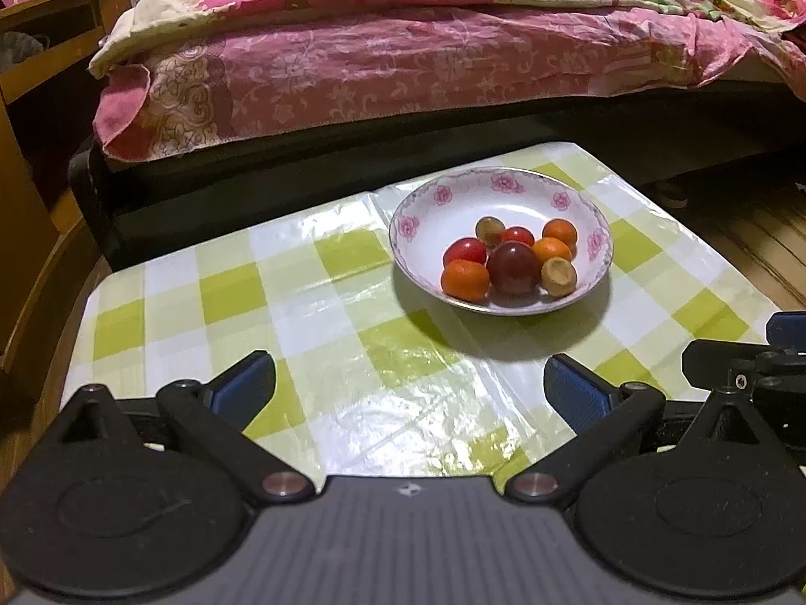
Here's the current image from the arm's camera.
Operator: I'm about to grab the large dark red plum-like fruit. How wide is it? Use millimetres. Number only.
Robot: 39
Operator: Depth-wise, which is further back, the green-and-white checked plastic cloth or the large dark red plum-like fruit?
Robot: green-and-white checked plastic cloth
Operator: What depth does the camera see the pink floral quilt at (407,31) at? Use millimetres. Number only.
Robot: 395
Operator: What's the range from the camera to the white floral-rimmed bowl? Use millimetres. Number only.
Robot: 379
